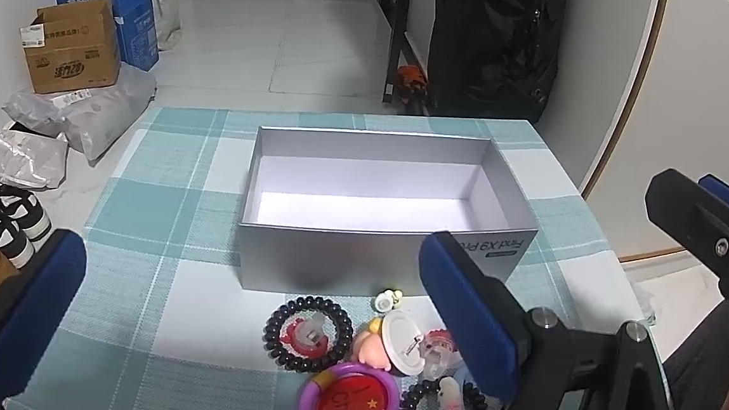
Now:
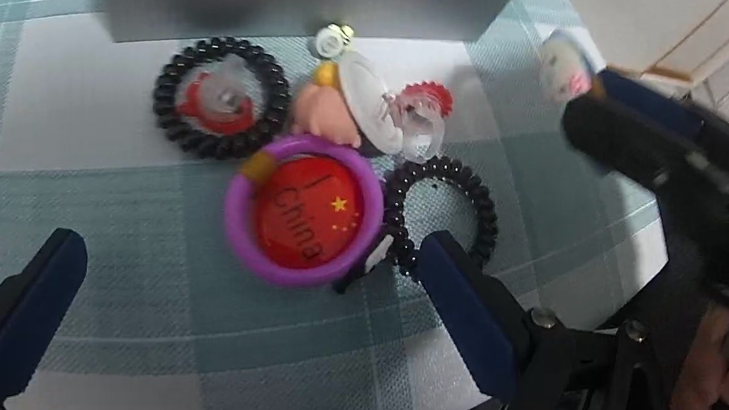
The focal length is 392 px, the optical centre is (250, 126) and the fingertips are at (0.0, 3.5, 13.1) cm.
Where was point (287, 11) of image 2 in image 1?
[360, 280]
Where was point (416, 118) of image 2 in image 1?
[433, 352]
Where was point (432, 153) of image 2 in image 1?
[439, 375]
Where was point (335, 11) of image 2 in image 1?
[392, 280]
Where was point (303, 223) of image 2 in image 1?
out of view
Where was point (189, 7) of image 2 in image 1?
[295, 276]
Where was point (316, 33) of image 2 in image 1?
[377, 295]
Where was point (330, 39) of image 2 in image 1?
[384, 301]
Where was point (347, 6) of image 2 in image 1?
[398, 278]
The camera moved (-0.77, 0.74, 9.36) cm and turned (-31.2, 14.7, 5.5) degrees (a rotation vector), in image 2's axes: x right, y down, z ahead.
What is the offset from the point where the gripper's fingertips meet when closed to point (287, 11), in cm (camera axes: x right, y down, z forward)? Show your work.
Match in image 1: (360, 280)
Lens distortion: too large to triangulate
Depth: about 15.3 cm
Right of the camera: about 1.5 cm
Down from the camera: about -4.7 cm
Offset = (right, down, depth) - fingertips = (1.5, -4.7, 15.3) - (0.0, 3.5, 13.1) = (1.5, -8.2, 2.2) cm
Would closing now pinch that exact spot? no
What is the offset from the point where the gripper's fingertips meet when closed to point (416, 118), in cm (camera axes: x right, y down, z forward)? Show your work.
Match in image 1: (433, 352)
Lens distortion: too large to triangulate
Depth: about 14.5 cm
Right of the camera: about 6.5 cm
Down from the camera: about -0.3 cm
Offset = (right, down, depth) - fingertips = (6.5, -0.3, 14.5) - (0.0, 3.5, 13.1) = (6.5, -3.8, 1.4) cm
Would closing now pinch that exact spot? no
